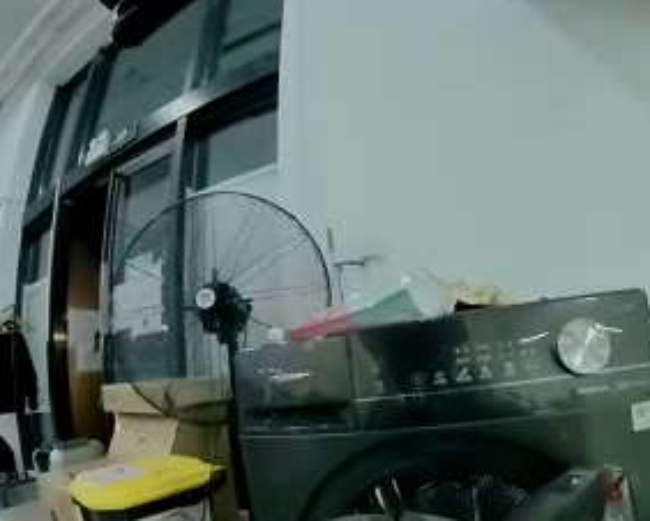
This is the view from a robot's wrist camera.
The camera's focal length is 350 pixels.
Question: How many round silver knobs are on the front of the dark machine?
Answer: There is one round silver knob.

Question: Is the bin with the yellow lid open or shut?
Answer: Shut

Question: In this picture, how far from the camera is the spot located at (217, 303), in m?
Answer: 1.17 m

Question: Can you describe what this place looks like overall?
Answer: It is an indoor space with pale walls and a tall, dark-framed glass door and windows on the left. A dark front-loading washing machine stands on the right with some plastic packaging on top, and a spoked wheel is held up beside it. Cardboard boxes and a container with a yellow lid sit at the lower left.

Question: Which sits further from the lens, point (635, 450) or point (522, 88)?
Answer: point (522, 88)

